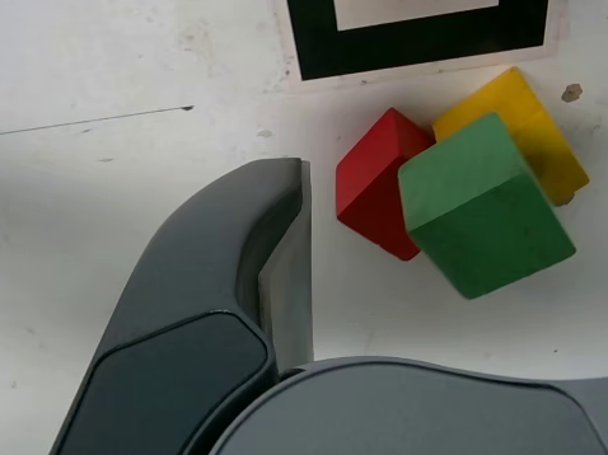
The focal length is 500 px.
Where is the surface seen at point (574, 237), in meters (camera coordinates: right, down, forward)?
(0.134, 0.005, 0.248)

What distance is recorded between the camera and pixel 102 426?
0.207ft

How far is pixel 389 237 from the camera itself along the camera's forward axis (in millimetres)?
208

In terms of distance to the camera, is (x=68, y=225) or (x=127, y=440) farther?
(x=68, y=225)

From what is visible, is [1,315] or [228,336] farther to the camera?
[1,315]

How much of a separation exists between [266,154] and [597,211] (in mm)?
159

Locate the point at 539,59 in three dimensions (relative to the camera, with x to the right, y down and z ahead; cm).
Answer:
(9.2, -6.6, 19.4)

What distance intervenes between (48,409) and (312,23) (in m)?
0.369

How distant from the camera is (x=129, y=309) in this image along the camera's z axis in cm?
7.8

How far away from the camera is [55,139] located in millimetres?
231

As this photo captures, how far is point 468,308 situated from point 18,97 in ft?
0.838

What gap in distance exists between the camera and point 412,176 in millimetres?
169

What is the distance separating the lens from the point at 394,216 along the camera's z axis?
20.1 cm

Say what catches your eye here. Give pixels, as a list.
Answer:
- green cube (483, 205)

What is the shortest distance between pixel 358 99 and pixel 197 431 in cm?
17.3

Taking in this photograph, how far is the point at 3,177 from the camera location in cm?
24.8

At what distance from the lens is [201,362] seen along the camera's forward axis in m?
0.069

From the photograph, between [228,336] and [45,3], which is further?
[45,3]
